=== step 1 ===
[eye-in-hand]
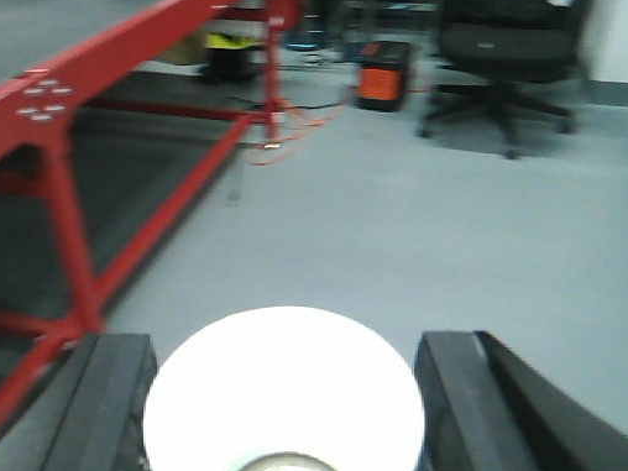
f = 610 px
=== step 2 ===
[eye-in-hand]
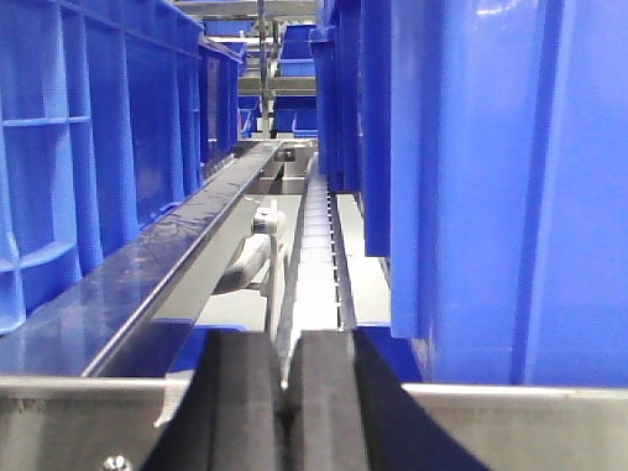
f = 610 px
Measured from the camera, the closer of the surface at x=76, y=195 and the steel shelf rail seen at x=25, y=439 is the steel shelf rail seen at x=25, y=439.
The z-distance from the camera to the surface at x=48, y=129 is 256 mm.
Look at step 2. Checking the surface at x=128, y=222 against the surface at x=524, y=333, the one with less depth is the surface at x=524, y=333.
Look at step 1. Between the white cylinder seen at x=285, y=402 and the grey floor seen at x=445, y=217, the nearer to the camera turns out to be the white cylinder.
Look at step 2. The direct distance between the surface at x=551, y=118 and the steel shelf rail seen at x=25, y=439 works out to 172 mm.
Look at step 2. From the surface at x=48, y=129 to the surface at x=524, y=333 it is 203 mm.
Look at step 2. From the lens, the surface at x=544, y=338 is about 201 mm away.
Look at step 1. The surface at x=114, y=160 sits 2400 mm from the camera.
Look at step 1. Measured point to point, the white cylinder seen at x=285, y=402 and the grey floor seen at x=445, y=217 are 2087 mm apart.
